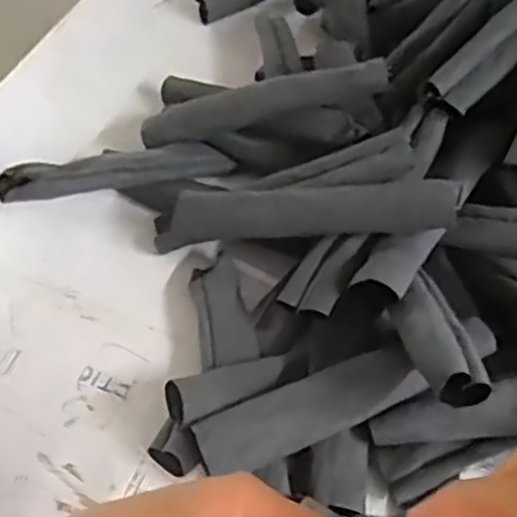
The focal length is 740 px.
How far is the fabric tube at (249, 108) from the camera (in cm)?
54.7
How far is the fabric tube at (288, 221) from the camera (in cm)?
48.4
